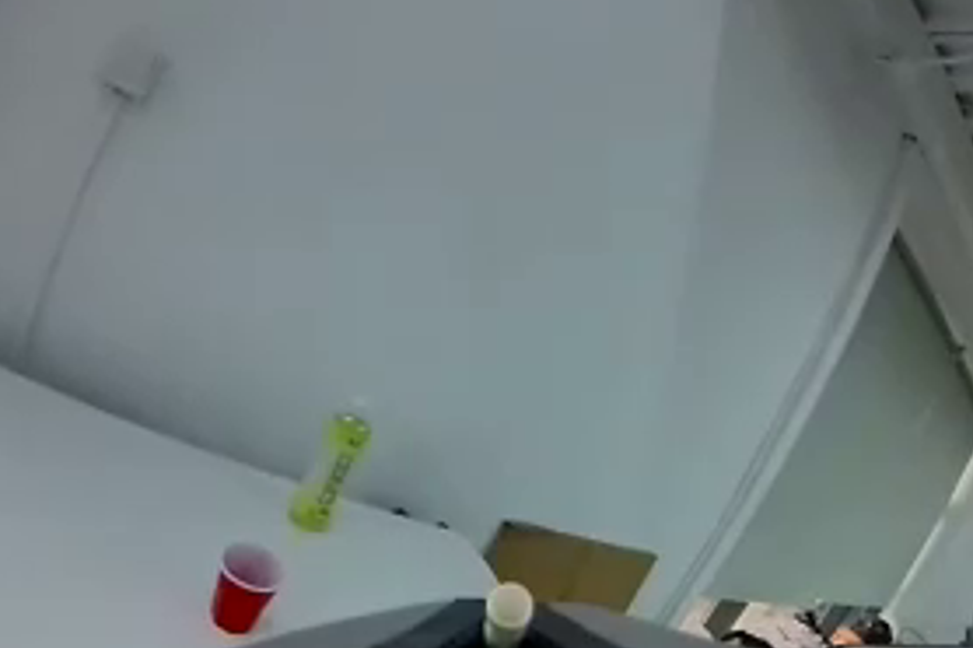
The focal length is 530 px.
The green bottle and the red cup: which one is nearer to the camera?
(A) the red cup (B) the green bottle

(A) the red cup

